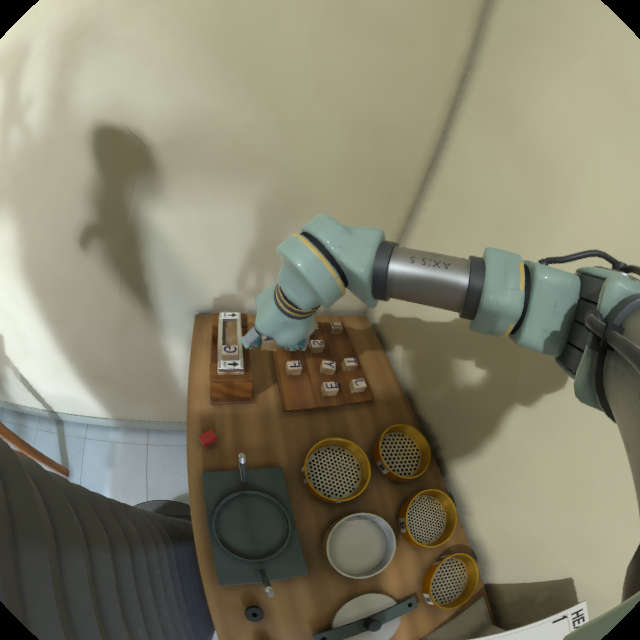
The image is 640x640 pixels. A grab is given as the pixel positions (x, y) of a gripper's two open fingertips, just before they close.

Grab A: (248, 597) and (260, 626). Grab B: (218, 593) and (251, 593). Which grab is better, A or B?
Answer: A

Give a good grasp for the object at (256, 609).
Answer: [[237, 611], [270, 612]]

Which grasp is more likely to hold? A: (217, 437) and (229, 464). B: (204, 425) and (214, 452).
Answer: B

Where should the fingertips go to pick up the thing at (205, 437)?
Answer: [[203, 429], [214, 448]]

